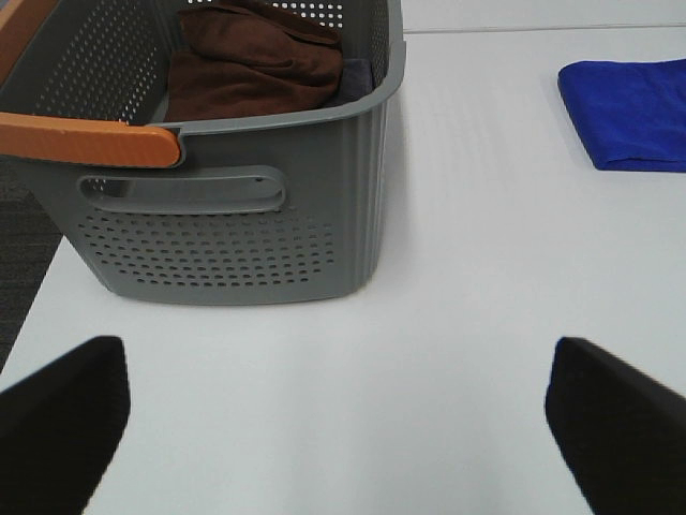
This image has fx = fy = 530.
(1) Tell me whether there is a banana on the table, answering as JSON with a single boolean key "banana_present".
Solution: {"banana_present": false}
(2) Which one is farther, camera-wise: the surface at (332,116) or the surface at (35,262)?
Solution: surface at (35,262)
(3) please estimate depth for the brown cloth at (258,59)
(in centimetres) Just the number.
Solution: 51.0
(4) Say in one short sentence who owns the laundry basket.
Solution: I can't tell from the photo who owns the basket.
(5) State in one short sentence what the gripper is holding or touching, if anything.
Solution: The gripper isn't holding or touching anything.
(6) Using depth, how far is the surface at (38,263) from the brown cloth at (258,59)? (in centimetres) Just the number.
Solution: 112.4
